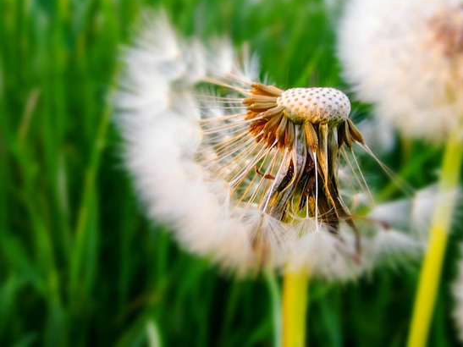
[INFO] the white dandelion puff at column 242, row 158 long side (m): 0.05
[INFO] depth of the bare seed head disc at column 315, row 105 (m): 0.12
